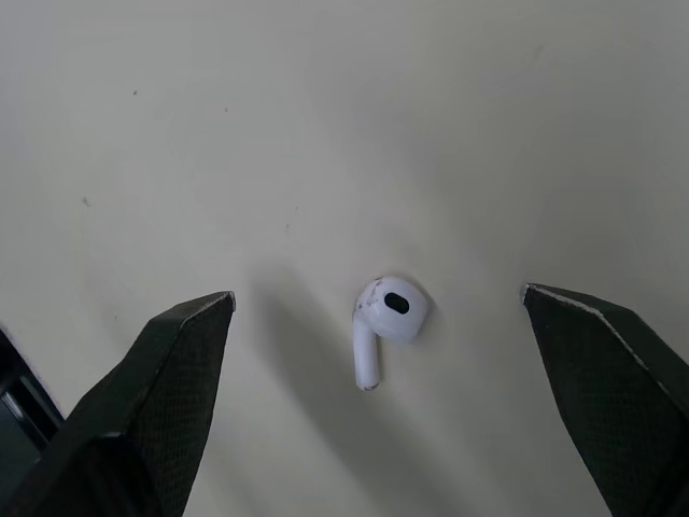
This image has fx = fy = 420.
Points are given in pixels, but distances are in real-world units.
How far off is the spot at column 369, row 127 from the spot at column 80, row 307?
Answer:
104 millimeters
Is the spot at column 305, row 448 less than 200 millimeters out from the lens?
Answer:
yep
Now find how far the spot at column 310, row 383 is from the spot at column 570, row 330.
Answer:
66 millimeters
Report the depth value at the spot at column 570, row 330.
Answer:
80 millimeters
